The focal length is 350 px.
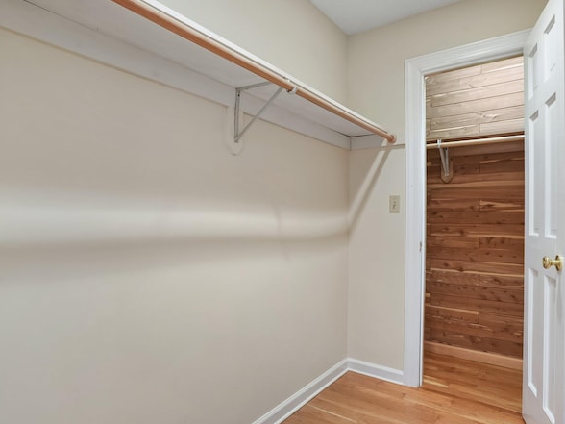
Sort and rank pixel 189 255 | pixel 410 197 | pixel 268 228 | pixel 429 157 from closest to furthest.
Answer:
1. pixel 189 255
2. pixel 268 228
3. pixel 410 197
4. pixel 429 157

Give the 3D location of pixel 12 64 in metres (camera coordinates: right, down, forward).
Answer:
(-0.68, -0.37, 0.87)

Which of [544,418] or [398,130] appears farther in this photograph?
[398,130]

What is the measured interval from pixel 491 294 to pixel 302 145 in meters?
1.86

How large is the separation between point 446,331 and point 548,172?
1.69m

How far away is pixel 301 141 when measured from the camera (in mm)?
1952

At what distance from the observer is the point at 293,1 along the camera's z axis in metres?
1.92

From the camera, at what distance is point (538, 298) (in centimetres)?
162

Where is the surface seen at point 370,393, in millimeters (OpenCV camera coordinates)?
(519, 1072, 2054)

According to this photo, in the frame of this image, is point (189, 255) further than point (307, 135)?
No

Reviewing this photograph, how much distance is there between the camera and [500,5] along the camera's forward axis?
6.35 ft

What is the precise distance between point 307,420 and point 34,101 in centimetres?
178

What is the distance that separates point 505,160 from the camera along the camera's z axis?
2525 mm

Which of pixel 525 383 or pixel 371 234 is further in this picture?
pixel 371 234

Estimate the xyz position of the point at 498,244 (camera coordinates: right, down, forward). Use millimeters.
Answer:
(1586, 241, 2570)

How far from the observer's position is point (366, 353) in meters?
2.33

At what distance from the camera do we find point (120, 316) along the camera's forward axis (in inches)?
43.3

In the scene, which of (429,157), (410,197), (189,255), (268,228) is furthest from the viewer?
(429,157)

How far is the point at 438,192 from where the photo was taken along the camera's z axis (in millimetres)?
2805

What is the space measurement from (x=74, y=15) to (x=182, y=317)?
3.28 feet

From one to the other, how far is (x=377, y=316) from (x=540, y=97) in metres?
1.51

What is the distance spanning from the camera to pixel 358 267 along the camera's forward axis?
2384 millimetres

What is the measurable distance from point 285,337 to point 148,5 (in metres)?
1.55
